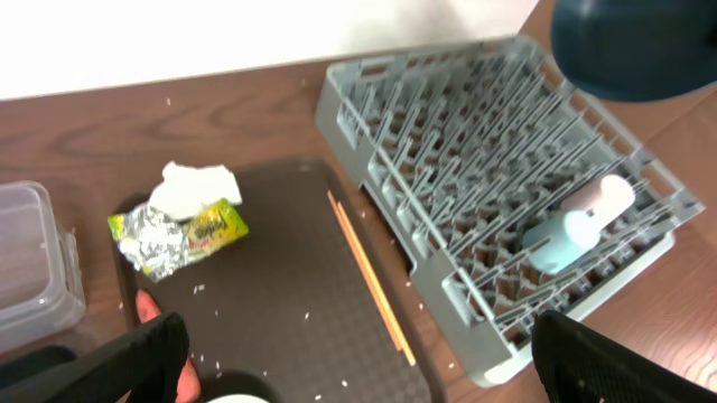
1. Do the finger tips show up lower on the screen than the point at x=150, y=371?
no
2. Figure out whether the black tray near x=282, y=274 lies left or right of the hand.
left
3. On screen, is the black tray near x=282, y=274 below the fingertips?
no
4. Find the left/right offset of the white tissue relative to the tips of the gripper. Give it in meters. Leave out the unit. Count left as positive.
0.216
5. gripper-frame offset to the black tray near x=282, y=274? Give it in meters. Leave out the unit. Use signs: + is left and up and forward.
(0.100, -0.216, 0.305)
